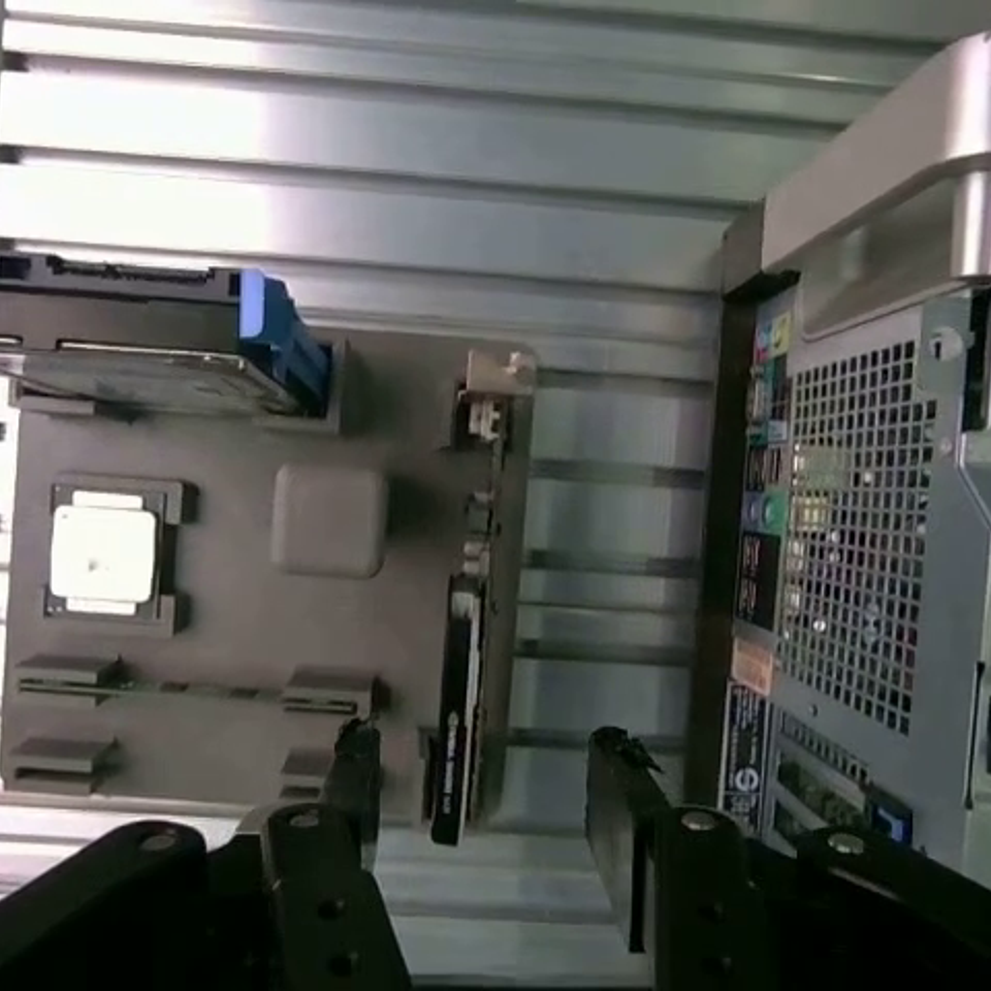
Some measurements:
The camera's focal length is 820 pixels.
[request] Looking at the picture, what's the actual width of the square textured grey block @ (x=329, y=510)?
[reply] Approx. 3.0 centimeters.
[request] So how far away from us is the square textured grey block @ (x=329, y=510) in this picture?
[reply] Approx. 21.2 centimeters.
